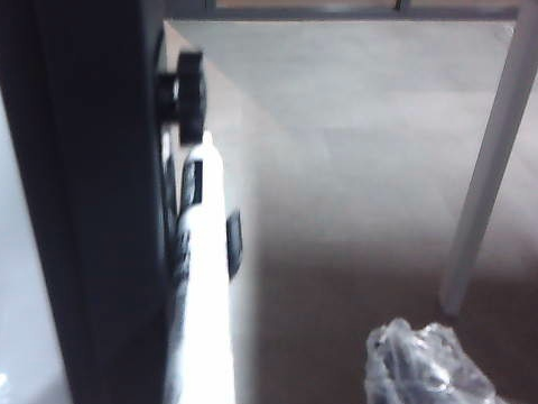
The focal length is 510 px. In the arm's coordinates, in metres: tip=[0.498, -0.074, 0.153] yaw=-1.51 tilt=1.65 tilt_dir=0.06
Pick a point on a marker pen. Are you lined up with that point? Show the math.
Marker pen: pixel (204, 266)
Spot straight below the gripper: (170, 394)
Offset right in the image ≈ 0.005 m
Offset up in the image ≈ 0.036 m
Image right, in the arm's axes = (cos(yaw), sin(yaw)) = (cos(-1.51), sin(-1.51)) = (0.061, -0.998)
Image up, in the arm's axes = (-sin(yaw), cos(yaw)) = (0.998, 0.061)
Move = offset right · image right + offset up · image up = 0.005 · (0.061, -0.998) + 0.036 · (0.998, 0.061) = (0.036, -0.003) m
New position = tip + move = (0.498, -0.074) + (0.036, -0.003) = (0.534, -0.077) m
Length of the move = √(0.036² + (-0.003)²) = 0.036 m
Lined up (within 0.02 m)? 0.036 ≥ 0.02, so no
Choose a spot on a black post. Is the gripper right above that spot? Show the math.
Black post: pixel (74, 130)
Spot straight below the gripper: (170, 394)
Offset right in the image ≈ -0.020 m
Offset up in the image ≈ 0.028 m
Image right, in the arm's axes = (cos(yaw), sin(yaw)) = (cos(-1.51), sin(-1.51)) = (0.061, -0.998)
Image up, in the arm's axes = (-sin(yaw), cos(yaw)) = (0.998, 0.061)
Move = offset right · image right + offset up · image up = -0.020 · (0.061, -0.998) + 0.028 · (0.998, 0.061) = (0.027, 0.022) m
New position = tip + move = (0.498, -0.074) + (0.027, 0.022) = (0.525, -0.052) m
Length of the move = √(0.027² + 0.022²) = 0.035 m
Lined up (within 0.02 m)? 0.035 ≥ 0.02, so no
